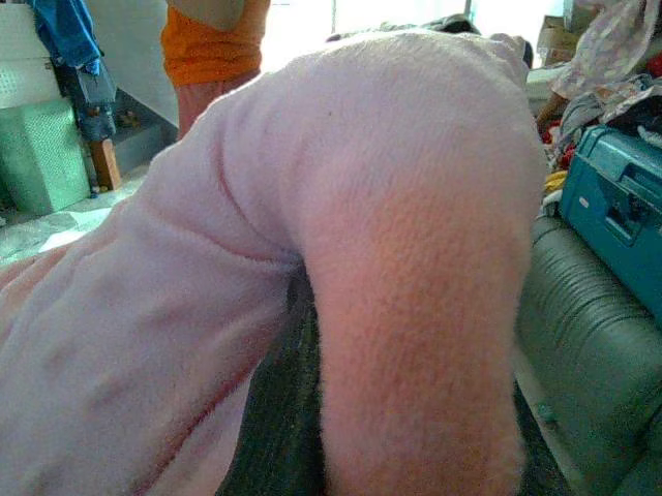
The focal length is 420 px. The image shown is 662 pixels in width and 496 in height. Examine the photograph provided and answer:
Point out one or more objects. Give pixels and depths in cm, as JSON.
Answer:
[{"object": "pillow", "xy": [394, 207], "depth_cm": 5.9}]

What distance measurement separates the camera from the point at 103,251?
114 mm

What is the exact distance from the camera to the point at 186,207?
103mm

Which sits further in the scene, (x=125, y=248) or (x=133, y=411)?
(x=125, y=248)

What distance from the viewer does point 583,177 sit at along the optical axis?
3.478 ft

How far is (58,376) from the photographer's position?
0.10 metres

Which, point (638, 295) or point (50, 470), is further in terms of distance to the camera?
point (638, 295)

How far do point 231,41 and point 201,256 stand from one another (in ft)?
3.73

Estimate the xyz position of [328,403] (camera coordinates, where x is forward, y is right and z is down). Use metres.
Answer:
(0.060, -0.001, 0.022)

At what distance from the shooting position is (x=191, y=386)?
0.09 metres

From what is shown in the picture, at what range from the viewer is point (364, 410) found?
2.21 inches

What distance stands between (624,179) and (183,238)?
1048 mm

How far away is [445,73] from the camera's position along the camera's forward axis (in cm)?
7.1

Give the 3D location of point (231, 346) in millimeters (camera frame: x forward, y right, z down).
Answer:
(96, -23, 23)

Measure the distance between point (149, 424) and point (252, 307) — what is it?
3.2 cm

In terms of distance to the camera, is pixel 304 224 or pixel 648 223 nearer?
pixel 304 224

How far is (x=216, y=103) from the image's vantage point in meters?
0.11

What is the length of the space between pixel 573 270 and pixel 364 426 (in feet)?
3.60
